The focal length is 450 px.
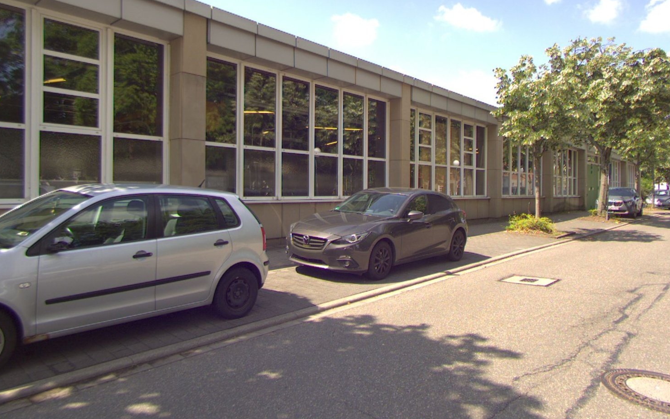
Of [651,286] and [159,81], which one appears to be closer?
[651,286]

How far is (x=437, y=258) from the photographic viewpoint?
9.32m

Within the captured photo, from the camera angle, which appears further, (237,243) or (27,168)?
(27,168)

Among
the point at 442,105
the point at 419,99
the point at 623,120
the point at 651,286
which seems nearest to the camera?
the point at 651,286

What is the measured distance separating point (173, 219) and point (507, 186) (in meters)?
19.9

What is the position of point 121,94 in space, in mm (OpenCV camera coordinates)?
(-11314, -5869, 23313)

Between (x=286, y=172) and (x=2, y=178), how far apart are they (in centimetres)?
717

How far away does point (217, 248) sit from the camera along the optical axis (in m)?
4.89

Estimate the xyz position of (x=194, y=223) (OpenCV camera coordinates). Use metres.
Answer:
(-1.71, 0.16, 5.41)

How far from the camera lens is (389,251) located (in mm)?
7613

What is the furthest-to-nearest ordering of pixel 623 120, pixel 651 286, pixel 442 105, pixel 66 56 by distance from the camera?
1. pixel 623 120
2. pixel 442 105
3. pixel 66 56
4. pixel 651 286

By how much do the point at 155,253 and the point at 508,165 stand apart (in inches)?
827

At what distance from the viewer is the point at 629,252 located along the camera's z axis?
10398 mm

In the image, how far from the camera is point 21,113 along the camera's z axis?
23.0 feet

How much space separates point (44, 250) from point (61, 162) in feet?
48.9

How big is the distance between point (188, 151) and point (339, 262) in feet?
12.6

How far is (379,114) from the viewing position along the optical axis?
14616 millimetres

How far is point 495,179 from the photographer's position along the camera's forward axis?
20119mm

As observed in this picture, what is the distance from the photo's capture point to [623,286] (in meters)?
6.96

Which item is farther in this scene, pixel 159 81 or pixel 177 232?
pixel 159 81

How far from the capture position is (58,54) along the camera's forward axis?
7332 mm

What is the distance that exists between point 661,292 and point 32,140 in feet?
32.0

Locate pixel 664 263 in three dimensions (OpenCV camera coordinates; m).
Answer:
(6.47, 1.00, 8.99)
